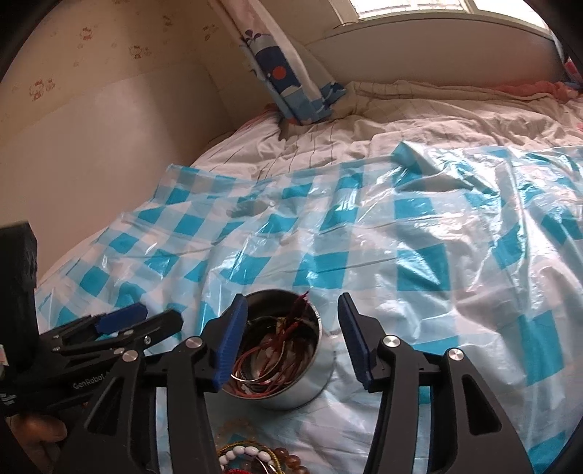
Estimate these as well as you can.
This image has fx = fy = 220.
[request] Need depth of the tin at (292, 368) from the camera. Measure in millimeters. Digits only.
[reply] 155
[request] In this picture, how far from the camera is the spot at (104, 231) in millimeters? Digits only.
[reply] 387
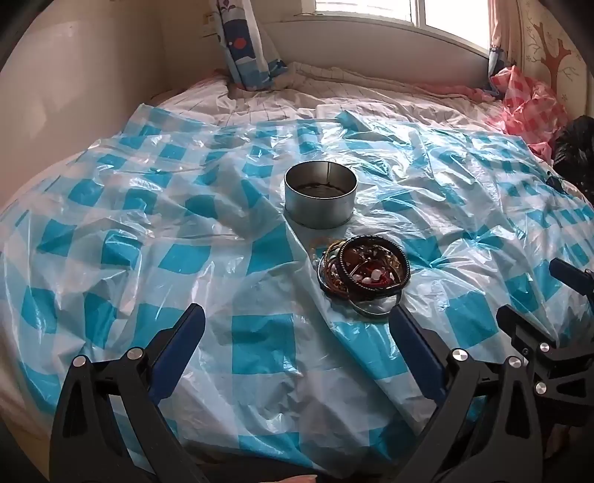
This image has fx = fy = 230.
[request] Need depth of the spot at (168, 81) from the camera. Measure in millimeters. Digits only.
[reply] 867
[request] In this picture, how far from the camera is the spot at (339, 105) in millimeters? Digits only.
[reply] 644
